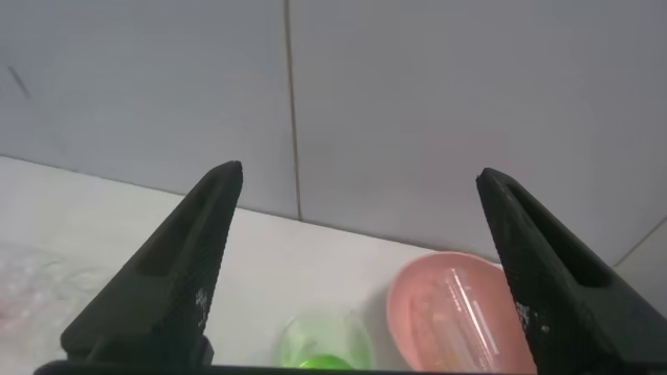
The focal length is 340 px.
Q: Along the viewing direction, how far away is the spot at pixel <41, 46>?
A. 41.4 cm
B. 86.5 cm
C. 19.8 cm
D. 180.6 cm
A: A
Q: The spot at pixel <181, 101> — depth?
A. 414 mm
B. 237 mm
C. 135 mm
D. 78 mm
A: A
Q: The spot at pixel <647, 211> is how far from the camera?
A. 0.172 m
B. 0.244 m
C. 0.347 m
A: C
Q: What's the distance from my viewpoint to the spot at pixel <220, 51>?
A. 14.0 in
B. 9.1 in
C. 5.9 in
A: A
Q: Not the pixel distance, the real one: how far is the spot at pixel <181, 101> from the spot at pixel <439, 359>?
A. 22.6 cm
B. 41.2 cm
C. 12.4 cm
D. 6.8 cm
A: B
